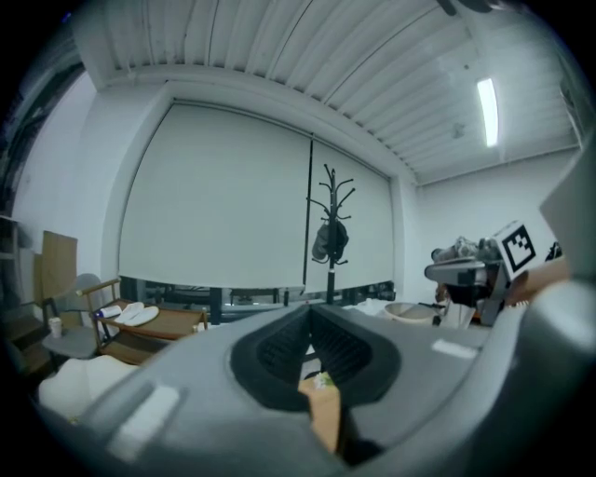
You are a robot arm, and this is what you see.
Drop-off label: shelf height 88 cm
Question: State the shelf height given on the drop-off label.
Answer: 88 cm

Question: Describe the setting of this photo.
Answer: It is an indoor room with white walls and large windows covered by pale roller blinds.

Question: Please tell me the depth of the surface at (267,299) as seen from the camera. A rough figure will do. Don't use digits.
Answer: Seven feet

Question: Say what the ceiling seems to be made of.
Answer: It seems to be made of corrugated metal panels painted white.

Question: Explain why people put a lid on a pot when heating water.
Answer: A lid keeps the heat in, so the water boils faster.

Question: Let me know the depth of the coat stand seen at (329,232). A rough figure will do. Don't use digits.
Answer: Three feet

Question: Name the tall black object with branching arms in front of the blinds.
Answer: A coat stand

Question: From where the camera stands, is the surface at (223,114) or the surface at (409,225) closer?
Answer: The surface at (223,114)

